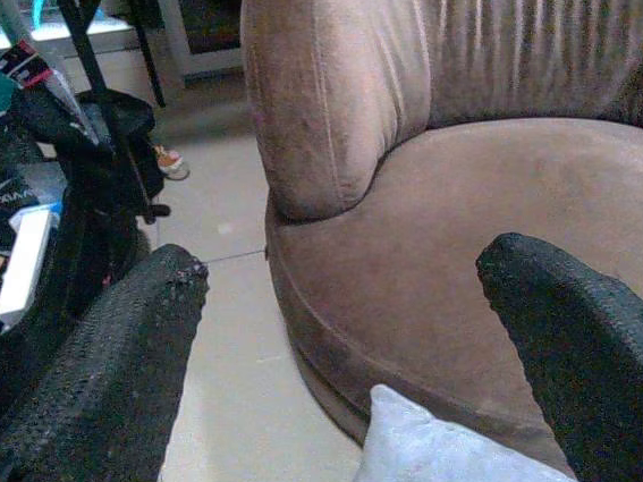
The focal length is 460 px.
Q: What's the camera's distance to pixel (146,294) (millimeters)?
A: 78 millimeters
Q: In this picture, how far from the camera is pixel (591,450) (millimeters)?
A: 73 millimeters
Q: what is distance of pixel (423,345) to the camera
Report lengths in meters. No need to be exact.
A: 0.49 meters
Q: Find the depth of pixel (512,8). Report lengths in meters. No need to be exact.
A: 0.68 meters
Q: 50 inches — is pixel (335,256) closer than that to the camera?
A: yes
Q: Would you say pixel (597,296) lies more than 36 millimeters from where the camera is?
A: yes
